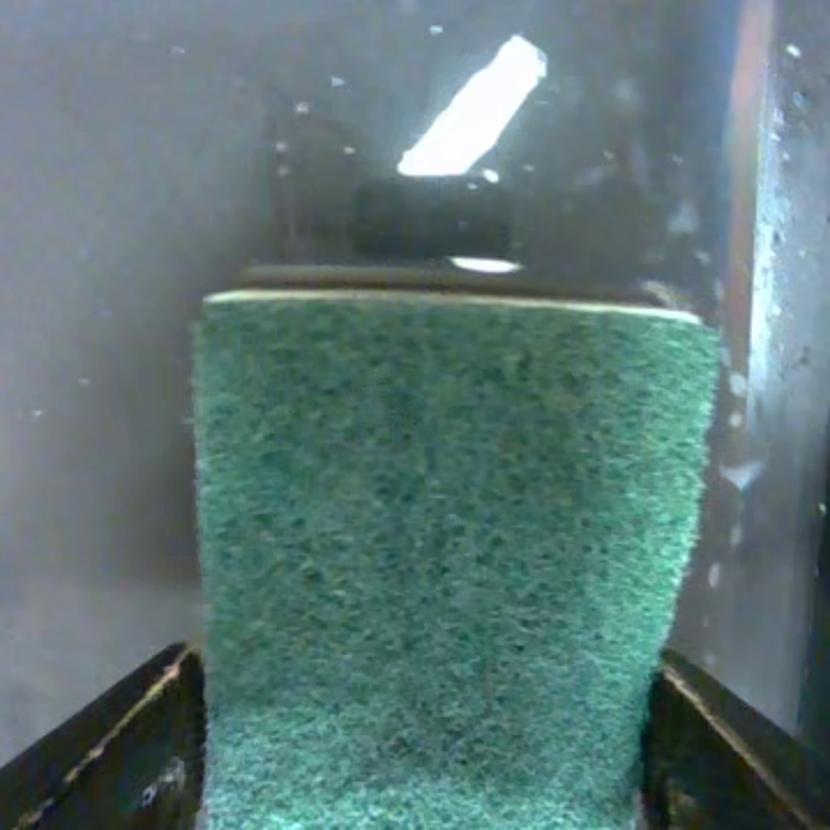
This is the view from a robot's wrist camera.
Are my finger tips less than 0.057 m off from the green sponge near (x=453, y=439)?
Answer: Yes
